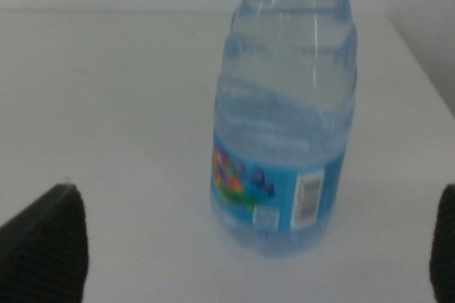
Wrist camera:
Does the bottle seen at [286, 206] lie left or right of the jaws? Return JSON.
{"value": "right"}
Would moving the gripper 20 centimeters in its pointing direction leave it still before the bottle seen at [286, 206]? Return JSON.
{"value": false}
